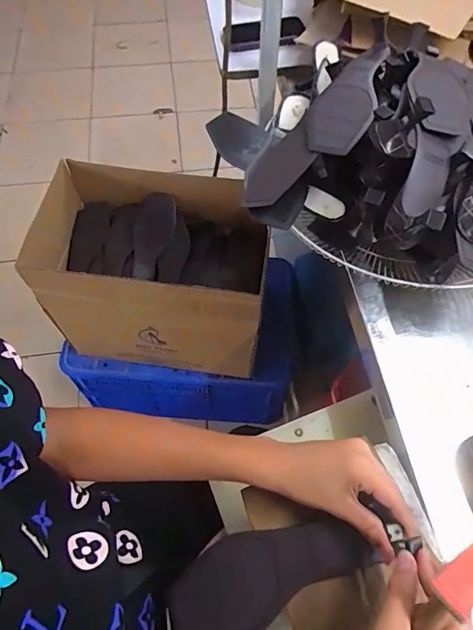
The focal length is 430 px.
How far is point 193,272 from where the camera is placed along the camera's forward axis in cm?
93.0

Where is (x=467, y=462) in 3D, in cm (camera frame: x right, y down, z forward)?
(25.9, 16.5, 48.4)

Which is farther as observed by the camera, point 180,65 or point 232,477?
point 180,65

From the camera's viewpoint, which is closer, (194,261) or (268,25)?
(268,25)

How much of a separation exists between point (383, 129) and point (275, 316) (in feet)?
2.404

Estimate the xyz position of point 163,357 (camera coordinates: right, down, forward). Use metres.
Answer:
(-0.177, 0.101, 1.043)

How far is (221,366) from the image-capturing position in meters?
1.042

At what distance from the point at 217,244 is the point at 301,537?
66.8cm

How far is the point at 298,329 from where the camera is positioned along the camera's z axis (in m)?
1.183

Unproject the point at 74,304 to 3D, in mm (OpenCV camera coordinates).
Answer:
(-330, -22, 882)

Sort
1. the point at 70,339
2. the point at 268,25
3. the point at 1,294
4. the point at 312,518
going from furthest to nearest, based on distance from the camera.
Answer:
the point at 1,294 → the point at 70,339 → the point at 268,25 → the point at 312,518

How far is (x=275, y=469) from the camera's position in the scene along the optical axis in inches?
15.77

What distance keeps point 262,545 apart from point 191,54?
92.45 inches

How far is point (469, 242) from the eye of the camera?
50.4cm

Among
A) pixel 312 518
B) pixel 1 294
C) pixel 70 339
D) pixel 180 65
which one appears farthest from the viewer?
pixel 180 65

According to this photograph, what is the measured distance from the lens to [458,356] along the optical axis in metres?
0.550

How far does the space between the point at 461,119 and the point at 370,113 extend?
4.18 inches

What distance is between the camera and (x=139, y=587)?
0.436 m

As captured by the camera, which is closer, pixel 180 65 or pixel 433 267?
pixel 433 267

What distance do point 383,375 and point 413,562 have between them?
9.61 inches

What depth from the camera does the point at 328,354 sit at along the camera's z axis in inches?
47.08

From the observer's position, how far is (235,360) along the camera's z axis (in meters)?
1.005

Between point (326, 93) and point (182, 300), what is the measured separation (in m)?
0.408
